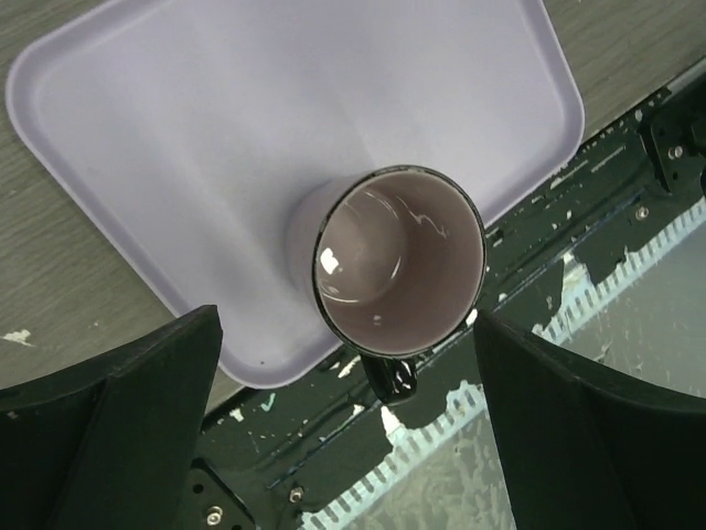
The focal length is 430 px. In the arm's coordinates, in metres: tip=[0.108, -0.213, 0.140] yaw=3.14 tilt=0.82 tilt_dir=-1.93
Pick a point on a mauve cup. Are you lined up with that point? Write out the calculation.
Mauve cup: at (403, 260)
Going straight down, the gripper lands at: (316, 296)
Gap right in the image ≈ 0.078 m
Gap up in the image ≈ 0.005 m
Image right, in the arm's axes = (cos(yaw), sin(yaw)) = (cos(3.14), sin(3.14)) = (-1.000, 0.002)
Image up, in the arm's axes = (-sin(yaw), cos(yaw)) = (-0.002, -1.000)
Move = gap right * image right + gap up * image up = 0.078 * (-1.000, 0.002) + 0.005 * (-0.002, -1.000) = (-0.078, -0.005) m
Goal = tip + move = (0.108, -0.213) + (-0.078, -0.005) = (0.030, -0.218) m
Length of the move = sqrt((-0.078)^2 + (-0.005)^2) = 0.078 m
Lined up (within 0.02 m)? 0.078 >= 0.02, so no
